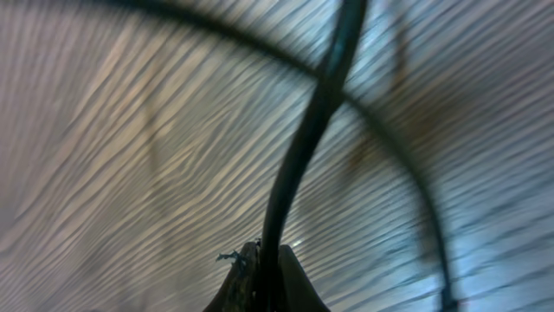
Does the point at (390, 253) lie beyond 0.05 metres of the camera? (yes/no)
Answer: yes
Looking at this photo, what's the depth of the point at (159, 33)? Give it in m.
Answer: 0.137 metres
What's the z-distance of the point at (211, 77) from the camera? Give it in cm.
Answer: 13.2 centimetres
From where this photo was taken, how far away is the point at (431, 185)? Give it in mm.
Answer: 108 millimetres
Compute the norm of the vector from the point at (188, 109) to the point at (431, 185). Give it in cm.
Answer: 11.5 centimetres
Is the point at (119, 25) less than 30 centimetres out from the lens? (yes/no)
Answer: yes
